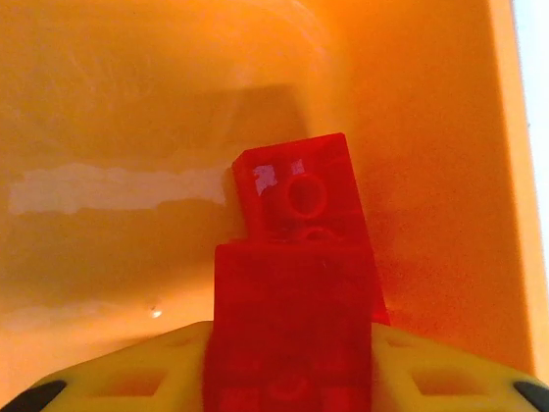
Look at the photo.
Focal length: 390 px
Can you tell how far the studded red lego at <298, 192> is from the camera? about 0.108 m
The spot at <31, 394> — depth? about 0.061 m
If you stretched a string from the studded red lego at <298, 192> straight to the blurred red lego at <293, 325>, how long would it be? about 0.041 m
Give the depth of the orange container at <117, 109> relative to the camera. about 0.121 m
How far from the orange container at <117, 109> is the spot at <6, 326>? about 0.070 m
